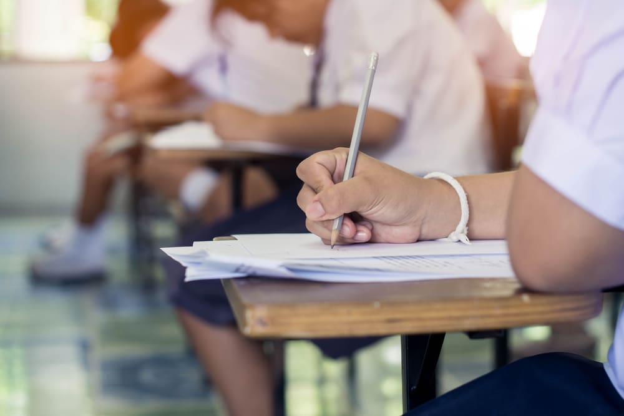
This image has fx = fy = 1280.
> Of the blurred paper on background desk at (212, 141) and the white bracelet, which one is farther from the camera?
The blurred paper on background desk
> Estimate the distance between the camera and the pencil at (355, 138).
About 1.096 m
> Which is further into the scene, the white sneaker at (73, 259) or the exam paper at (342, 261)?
The white sneaker
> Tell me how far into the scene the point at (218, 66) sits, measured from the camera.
About 2.784 m
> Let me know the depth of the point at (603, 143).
About 0.925 m
